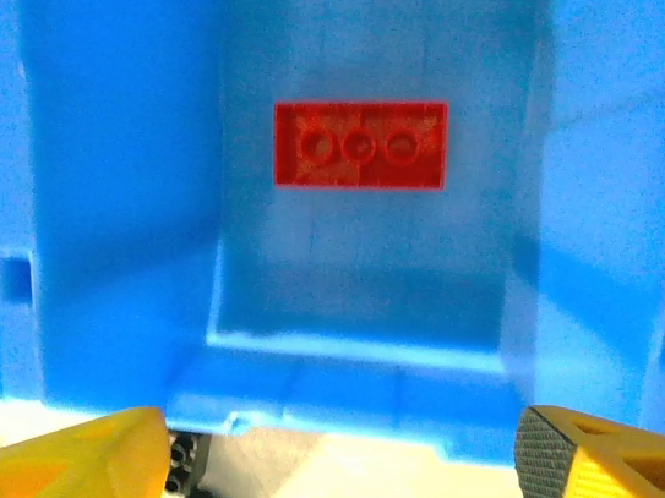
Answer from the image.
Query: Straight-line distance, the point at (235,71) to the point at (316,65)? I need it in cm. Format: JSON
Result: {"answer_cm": 3.5}
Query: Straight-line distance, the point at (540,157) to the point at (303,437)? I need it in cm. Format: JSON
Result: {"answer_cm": 16.3}
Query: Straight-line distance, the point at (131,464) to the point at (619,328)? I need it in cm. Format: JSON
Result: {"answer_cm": 10.9}
